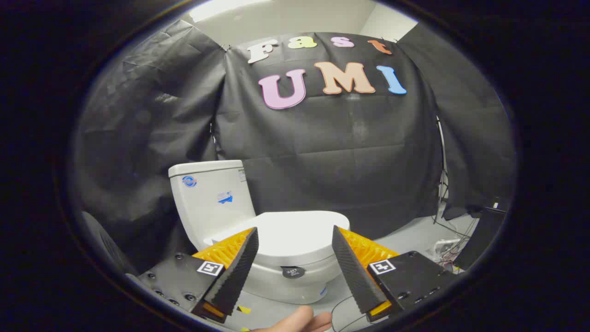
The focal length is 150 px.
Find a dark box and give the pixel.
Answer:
[480,235]

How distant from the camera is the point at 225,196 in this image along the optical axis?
549 mm

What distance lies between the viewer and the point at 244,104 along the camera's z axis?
2.670 ft

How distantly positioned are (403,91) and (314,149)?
75.5 centimetres

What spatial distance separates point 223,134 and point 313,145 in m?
0.55

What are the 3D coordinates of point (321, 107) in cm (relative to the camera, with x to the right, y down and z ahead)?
(12.2, -40.0, 74.5)

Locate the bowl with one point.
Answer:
[295,281]

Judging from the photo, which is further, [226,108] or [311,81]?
[226,108]

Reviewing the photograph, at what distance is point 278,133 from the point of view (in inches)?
31.44

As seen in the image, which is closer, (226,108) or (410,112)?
(410,112)

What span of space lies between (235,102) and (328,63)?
655 millimetres

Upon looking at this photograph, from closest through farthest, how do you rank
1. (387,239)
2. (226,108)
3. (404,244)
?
(404,244) → (387,239) → (226,108)

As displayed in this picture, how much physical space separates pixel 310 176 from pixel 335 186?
142 mm

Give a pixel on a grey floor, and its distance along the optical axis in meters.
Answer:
[405, 240], 0.650 meters

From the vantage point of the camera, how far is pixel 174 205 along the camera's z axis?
489mm

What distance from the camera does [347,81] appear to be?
0.69 meters

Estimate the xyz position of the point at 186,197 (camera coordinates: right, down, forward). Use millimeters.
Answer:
(-373, 97, 395)

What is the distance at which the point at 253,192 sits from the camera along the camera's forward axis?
0.85 m

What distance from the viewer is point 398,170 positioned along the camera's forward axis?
2.352 feet

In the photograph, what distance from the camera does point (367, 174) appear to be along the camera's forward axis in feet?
2.43
